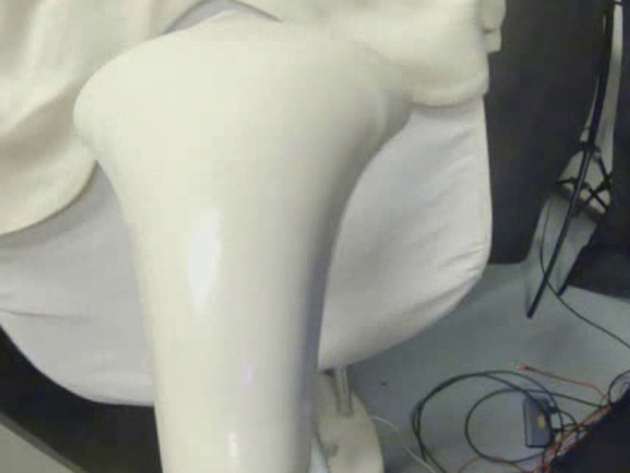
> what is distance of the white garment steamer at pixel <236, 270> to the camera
The camera is 100 mm from the white garment steamer at pixel <236, 270>.
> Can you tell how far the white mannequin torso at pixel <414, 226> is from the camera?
It's 318 mm away.
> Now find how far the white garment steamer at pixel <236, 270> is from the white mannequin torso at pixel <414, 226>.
Estimated: 234 mm.
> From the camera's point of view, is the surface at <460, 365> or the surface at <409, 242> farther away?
The surface at <460, 365>.
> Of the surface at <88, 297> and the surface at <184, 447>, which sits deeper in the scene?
The surface at <88, 297> is the more distant one.
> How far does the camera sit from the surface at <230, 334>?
The surface at <230, 334> sits about 96 mm away.
